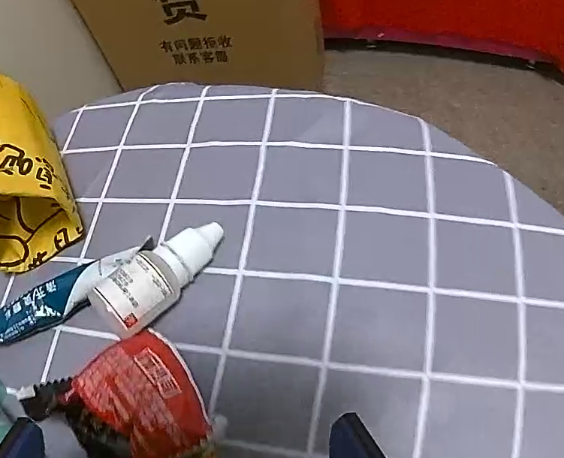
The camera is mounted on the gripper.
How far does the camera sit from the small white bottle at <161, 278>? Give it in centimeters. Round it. 17cm.
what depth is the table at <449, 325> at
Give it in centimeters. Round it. Estimated at 17cm.
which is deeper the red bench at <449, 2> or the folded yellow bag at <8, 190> The red bench.
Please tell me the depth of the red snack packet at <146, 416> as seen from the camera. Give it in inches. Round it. It's 5in away.
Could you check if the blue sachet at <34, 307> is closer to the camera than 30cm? Yes.
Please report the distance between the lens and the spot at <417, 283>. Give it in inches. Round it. It's about 7in away.
